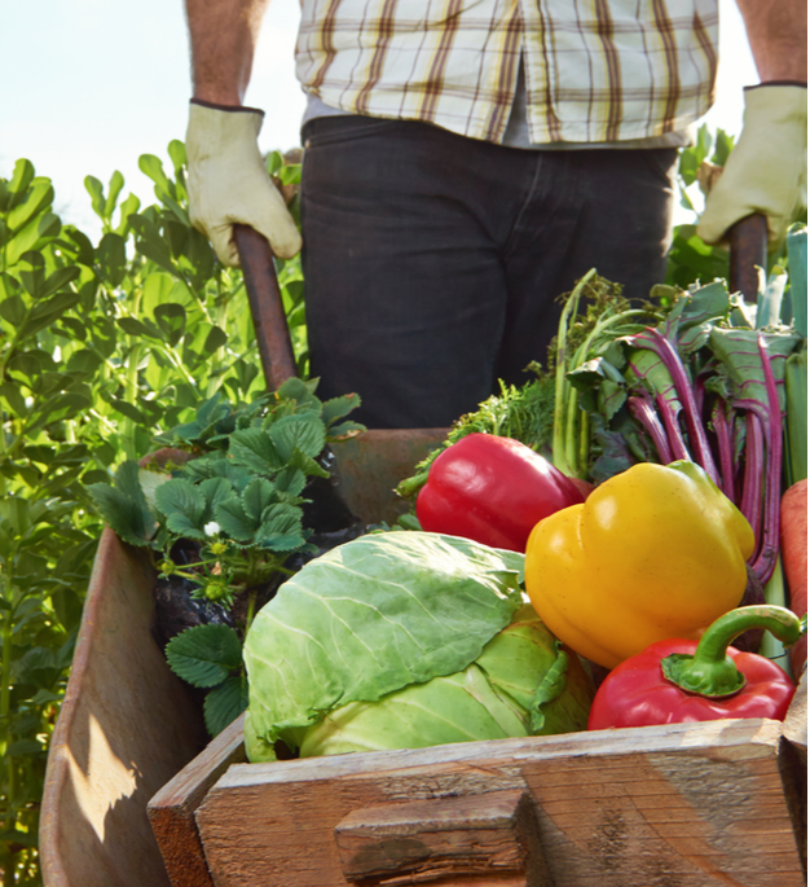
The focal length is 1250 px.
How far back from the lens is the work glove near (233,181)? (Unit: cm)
115.9 cm.
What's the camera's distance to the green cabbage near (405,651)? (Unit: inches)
23.8 in.
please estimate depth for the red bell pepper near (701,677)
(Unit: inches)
22.1 in.
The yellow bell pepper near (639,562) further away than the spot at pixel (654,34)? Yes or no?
No.
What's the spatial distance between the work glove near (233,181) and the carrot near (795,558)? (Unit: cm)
67.1 cm.
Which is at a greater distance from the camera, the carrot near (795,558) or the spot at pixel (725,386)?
The spot at pixel (725,386).
